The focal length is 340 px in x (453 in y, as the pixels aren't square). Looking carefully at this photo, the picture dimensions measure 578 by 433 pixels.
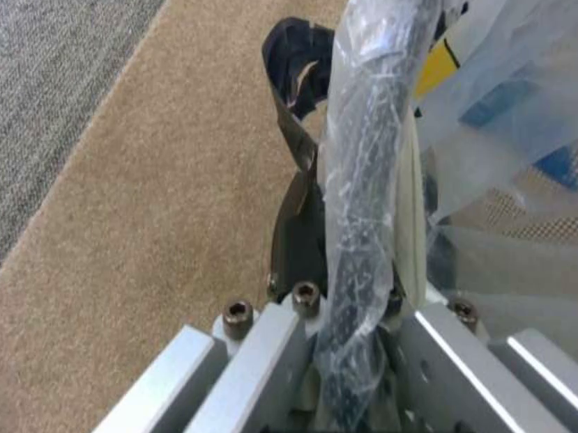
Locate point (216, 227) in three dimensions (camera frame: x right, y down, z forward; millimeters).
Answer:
(-74, 8, 354)

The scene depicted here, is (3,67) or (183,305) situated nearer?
(183,305)

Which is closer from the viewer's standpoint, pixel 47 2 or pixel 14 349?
pixel 14 349

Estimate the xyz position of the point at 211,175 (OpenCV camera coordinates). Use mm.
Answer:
(-83, -34, 369)

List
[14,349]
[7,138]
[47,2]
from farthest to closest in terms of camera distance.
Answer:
[47,2], [7,138], [14,349]

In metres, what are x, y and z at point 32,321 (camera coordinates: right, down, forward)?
(-0.239, 0.074, 0.317)

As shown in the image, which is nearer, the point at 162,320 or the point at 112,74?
the point at 162,320

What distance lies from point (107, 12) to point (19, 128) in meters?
0.146

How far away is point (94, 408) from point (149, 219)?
0.454ft

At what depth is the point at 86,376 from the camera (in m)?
0.308

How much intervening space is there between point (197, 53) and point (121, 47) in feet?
0.305

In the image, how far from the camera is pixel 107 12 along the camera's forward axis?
421 millimetres

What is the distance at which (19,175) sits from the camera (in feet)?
1.174

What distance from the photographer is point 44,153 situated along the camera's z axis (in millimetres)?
367

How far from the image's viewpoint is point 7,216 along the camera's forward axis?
346mm

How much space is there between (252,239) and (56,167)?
221mm

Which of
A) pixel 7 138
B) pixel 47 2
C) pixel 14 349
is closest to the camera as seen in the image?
pixel 14 349

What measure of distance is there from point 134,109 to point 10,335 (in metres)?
0.203

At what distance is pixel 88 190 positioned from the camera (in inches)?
13.94

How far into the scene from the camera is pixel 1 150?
14.31 inches

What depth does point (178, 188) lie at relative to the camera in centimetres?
36.3

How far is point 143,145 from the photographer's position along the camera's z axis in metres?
0.373

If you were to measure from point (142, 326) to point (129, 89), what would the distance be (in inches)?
7.98
